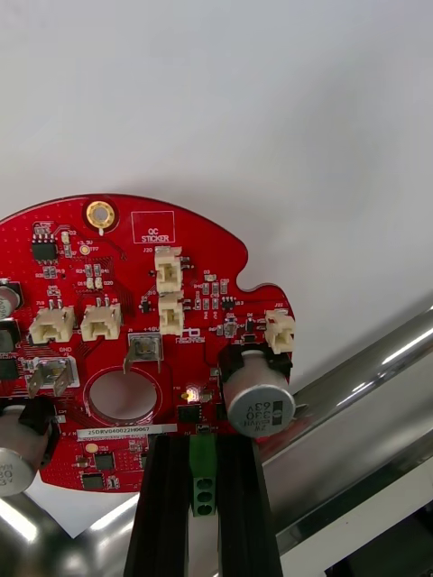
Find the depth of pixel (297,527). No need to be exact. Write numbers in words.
one hundred twelve millimetres

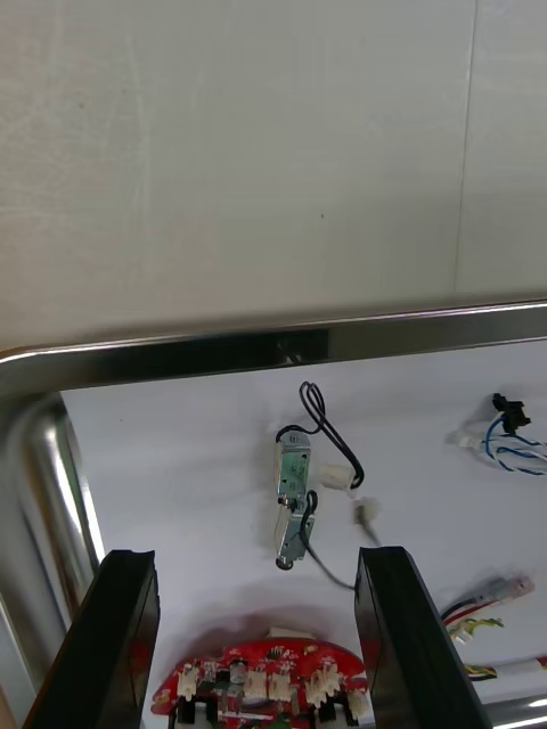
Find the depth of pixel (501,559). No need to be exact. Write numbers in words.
one hundred ninety-five millimetres

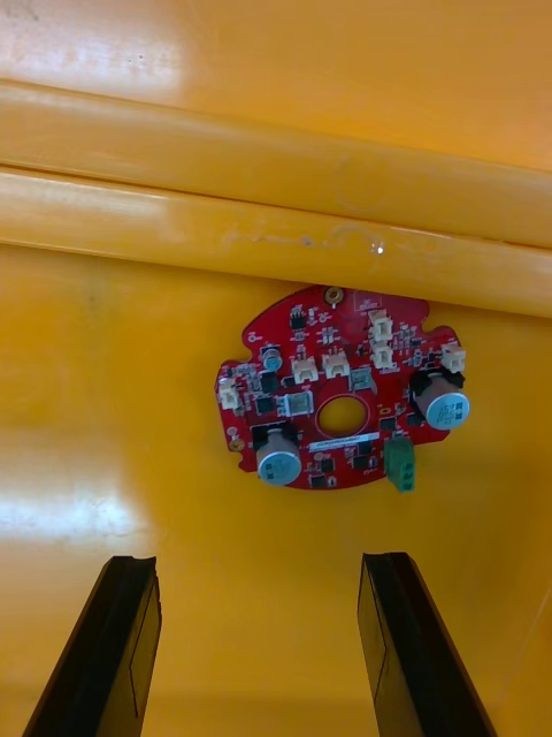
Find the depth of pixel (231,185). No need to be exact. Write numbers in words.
ninety-three millimetres

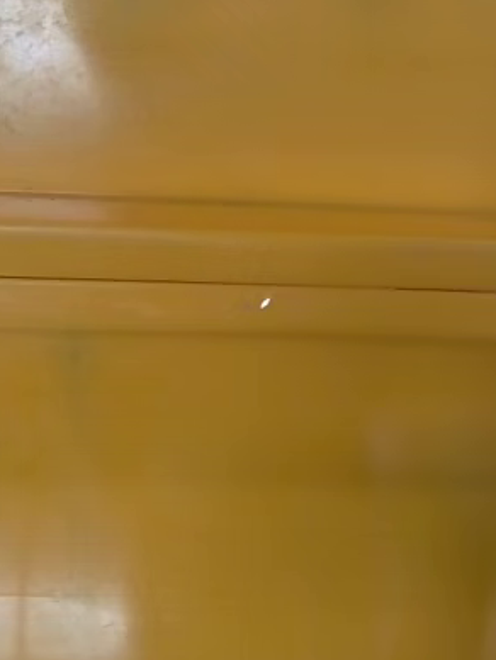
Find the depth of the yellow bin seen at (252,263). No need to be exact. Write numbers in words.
one hundred ninety-seven millimetres

